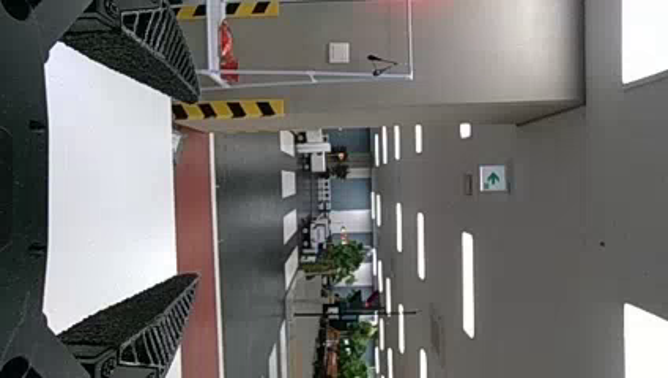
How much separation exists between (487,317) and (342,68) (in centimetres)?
307.0

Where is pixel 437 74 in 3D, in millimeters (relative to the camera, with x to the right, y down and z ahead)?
(642, -703, 2119)

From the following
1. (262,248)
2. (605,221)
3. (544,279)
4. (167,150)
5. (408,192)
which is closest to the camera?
(167,150)

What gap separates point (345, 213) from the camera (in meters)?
11.645

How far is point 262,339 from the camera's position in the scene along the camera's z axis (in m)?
4.696

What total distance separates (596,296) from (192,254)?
2.785 metres

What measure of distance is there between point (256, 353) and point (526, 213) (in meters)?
3.589

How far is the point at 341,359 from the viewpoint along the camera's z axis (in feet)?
36.060

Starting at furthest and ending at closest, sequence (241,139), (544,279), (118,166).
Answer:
(241,139) → (544,279) → (118,166)

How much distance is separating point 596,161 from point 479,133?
1754 millimetres

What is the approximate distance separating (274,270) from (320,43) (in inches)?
172.52

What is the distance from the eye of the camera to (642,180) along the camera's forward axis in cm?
173.4

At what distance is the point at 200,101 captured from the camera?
7.077 ft

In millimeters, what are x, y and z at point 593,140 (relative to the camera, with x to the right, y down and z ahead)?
(1580, -285, 2061)

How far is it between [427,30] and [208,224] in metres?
2.308

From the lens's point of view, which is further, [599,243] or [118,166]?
[599,243]

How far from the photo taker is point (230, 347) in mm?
3456

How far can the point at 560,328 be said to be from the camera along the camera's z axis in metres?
2.421

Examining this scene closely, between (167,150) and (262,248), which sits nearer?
(167,150)

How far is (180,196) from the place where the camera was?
2.481 metres

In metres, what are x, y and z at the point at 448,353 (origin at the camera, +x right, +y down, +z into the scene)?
(1.696, 2.471, 5.041)

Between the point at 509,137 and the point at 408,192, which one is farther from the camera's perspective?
the point at 408,192

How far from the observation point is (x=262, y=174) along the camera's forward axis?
16.828 ft
